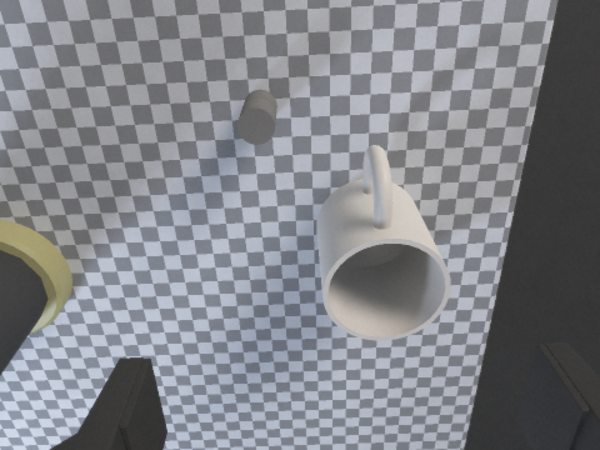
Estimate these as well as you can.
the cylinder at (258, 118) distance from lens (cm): 25
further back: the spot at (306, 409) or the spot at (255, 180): spot at (306, 409)
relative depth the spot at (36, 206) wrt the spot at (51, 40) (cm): 5
